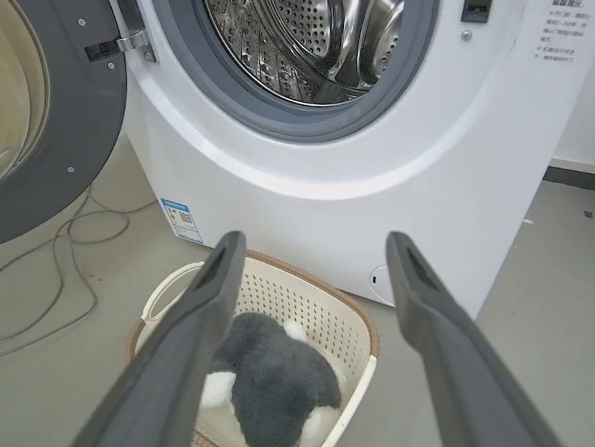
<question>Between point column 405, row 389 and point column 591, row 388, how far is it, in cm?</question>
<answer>27.7</answer>
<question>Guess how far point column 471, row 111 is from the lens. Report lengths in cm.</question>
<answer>34.2</answer>
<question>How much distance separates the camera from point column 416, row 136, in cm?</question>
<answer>39.4</answer>
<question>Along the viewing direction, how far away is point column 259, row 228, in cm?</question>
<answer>61.9</answer>
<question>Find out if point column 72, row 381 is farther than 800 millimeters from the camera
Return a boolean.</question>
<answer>false</answer>
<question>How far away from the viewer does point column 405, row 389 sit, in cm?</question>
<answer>53.3</answer>
